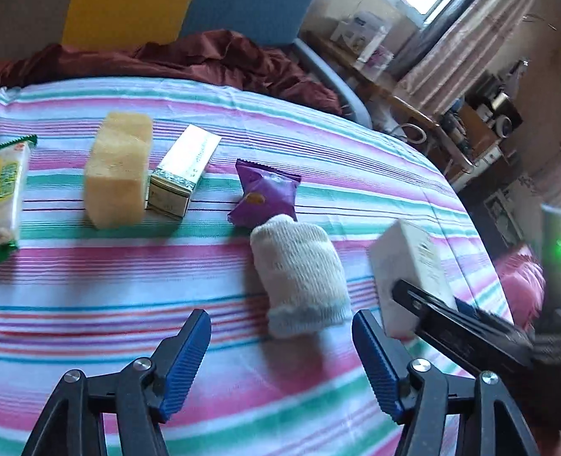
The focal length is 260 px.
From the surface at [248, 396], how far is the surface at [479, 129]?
224.3 centimetres
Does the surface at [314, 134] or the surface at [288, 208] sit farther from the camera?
the surface at [314, 134]
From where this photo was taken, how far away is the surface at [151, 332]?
12.3 centimetres
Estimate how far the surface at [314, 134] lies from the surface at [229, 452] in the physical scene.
35.0 centimetres
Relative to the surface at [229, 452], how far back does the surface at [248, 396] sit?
2.7 centimetres
